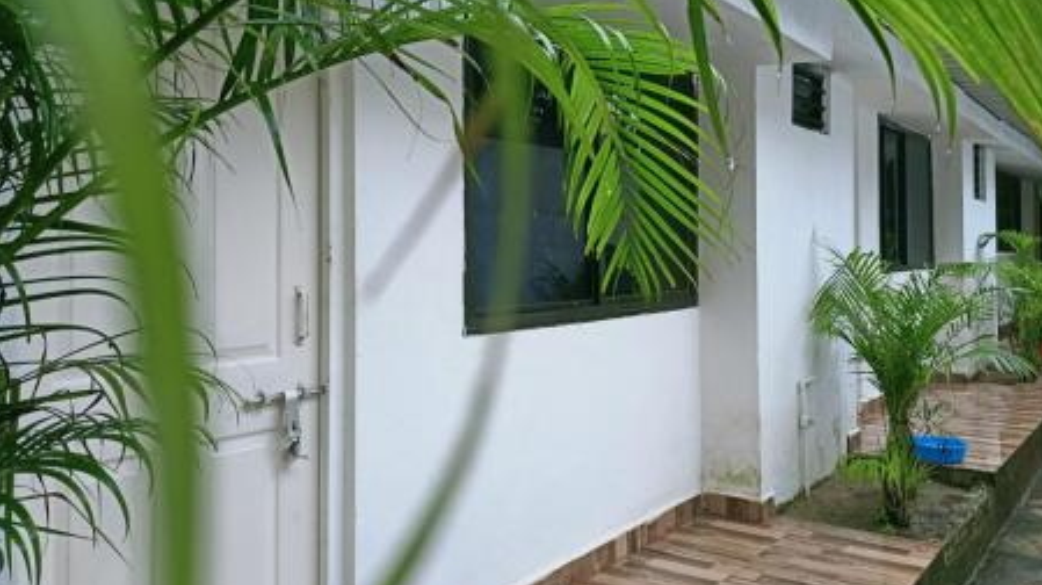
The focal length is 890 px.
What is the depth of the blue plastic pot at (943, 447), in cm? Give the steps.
Edge pixels: (912, 446), (968, 451)
Actual span ≈ 29.2 cm
Span in pixels = √((968 − 912)² + (451 − 446)²) = 56 px
Distance = focal length × actual span / span in pixels = 890 × 29.2 / 56 = 464.1 cm
